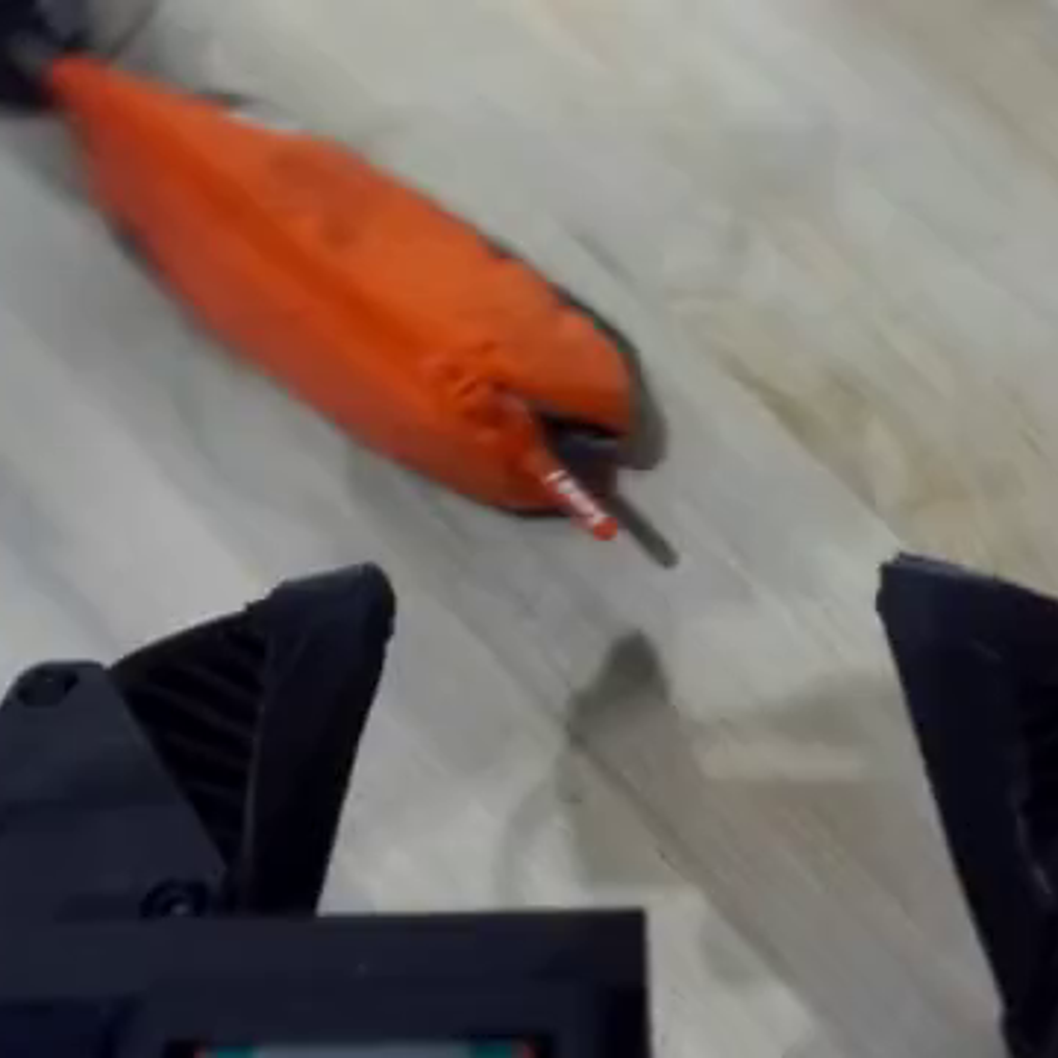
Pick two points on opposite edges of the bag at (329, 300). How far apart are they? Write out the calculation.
True size: about 8.1 cm
Endpoints: (275, 378), (410, 186)
Size in pixels = sqrt((410 - 275)^2 + (378 - 186)^2) = 235 px
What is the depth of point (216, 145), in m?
0.340
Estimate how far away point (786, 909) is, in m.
0.371
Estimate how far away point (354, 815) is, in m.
0.395
